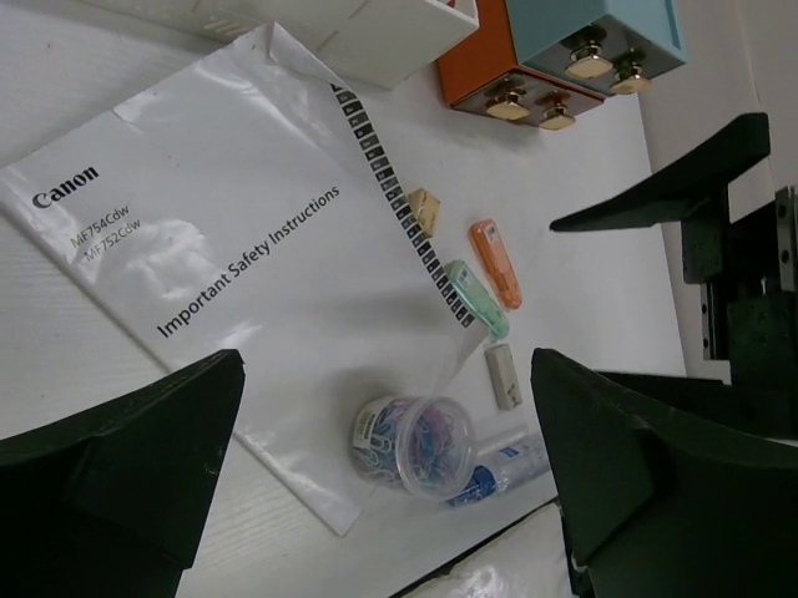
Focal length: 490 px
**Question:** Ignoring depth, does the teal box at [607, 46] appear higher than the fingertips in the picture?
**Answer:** yes

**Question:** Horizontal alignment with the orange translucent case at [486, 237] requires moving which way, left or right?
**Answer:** right

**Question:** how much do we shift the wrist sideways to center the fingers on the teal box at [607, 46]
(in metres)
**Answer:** right: 0.161 metres

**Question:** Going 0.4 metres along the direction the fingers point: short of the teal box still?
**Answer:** no

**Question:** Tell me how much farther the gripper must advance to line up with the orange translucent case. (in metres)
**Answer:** 0.226 metres

